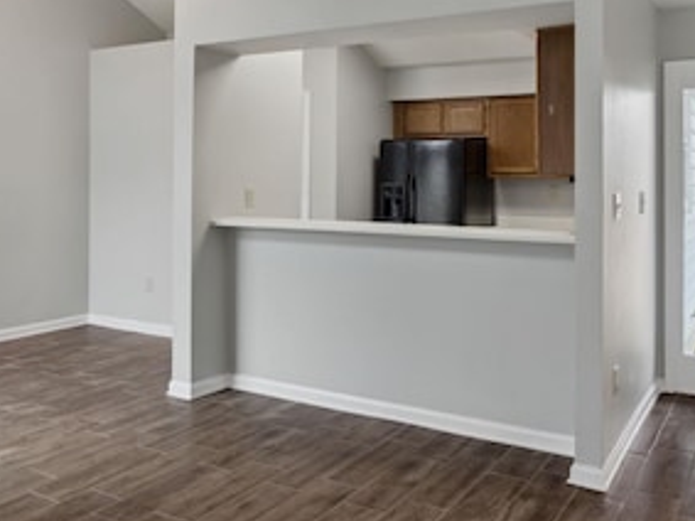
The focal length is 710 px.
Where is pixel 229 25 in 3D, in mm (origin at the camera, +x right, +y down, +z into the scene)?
(-670, -1352, 3995)

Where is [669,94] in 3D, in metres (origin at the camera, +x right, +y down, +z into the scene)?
(2.01, -1.04, 4.28)

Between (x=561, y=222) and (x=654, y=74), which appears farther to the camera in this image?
(x=561, y=222)

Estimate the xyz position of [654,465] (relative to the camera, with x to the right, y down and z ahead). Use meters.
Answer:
(1.43, 0.94, 3.37)

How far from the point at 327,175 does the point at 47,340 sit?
8.82 ft

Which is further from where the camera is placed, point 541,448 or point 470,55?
point 470,55

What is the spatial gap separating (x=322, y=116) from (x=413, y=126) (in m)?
1.18

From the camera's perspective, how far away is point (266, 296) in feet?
14.6

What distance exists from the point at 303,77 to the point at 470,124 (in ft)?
5.60

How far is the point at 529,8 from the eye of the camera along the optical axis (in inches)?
122

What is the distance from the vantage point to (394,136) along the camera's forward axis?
24.0ft

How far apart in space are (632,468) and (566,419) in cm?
35

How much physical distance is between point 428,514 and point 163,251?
3.79 meters

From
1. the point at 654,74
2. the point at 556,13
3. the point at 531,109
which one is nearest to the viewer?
the point at 556,13

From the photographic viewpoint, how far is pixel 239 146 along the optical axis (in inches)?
183

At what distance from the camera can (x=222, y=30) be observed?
403cm

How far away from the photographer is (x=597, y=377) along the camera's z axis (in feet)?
10.1

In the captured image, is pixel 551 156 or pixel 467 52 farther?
pixel 467 52

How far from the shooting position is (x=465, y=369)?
375cm

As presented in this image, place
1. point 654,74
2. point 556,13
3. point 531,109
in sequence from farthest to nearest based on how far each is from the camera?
point 531,109 → point 654,74 → point 556,13

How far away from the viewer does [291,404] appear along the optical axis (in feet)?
14.2

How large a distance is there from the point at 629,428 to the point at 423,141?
12.1ft

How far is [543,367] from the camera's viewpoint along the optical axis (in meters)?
3.50
